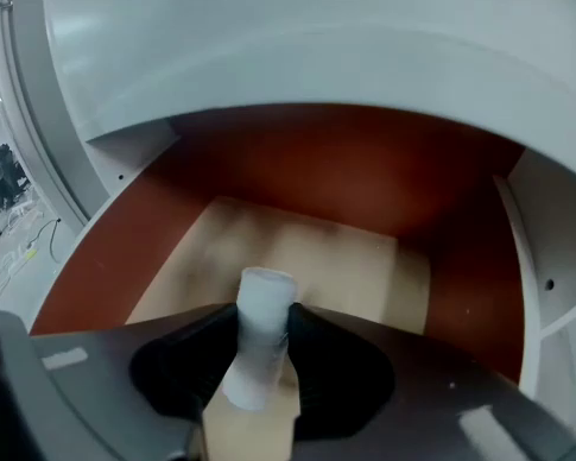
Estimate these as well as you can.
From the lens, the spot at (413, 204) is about 14 cm away.
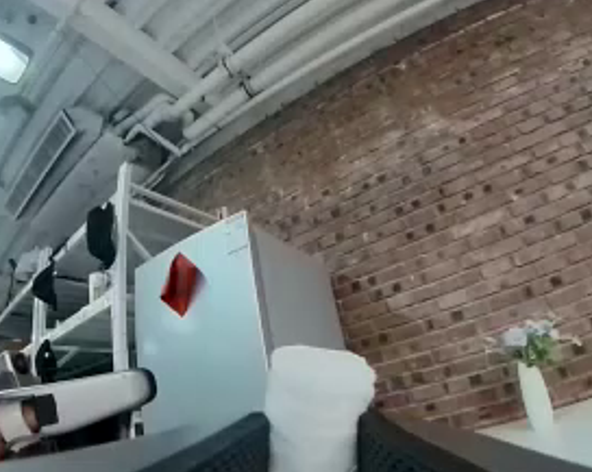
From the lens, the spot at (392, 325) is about 118 cm away.
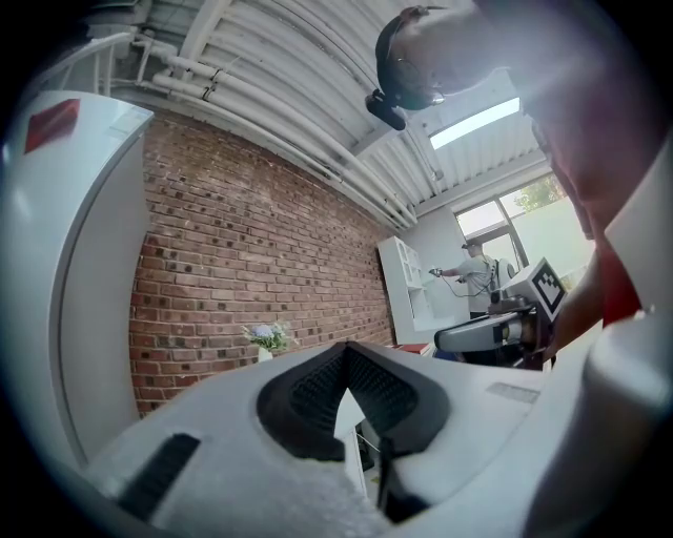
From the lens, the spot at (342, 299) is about 134 cm away.
